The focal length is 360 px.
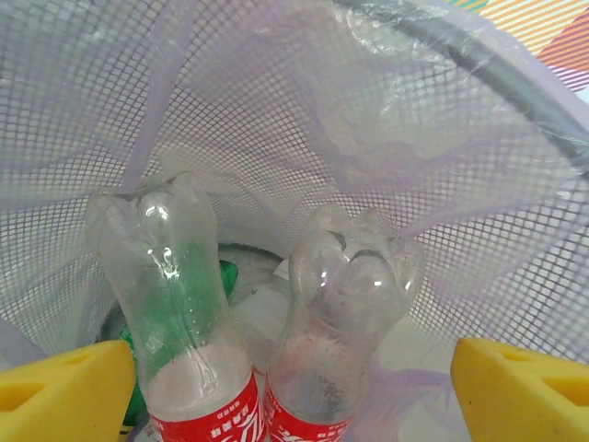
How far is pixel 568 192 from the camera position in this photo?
0.343ft

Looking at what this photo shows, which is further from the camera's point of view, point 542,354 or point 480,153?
point 480,153

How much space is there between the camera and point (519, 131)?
0.10m

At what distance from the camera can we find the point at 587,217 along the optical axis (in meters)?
0.10

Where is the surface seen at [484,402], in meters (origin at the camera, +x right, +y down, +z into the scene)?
(0.043, 0.040, 0.080)

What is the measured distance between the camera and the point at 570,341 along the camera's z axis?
12.0 cm

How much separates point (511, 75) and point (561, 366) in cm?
7.3

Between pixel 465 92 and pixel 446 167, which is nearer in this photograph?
pixel 465 92

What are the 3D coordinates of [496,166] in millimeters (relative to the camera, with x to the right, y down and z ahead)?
(64, -17, 111)

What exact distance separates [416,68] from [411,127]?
19 mm

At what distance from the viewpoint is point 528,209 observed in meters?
0.12

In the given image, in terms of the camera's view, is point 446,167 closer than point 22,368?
No

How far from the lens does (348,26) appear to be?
0.306 ft

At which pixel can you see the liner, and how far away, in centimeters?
(413, 110), 10.9 centimeters

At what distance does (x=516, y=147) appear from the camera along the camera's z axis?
0.339 ft

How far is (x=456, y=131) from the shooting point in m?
0.11
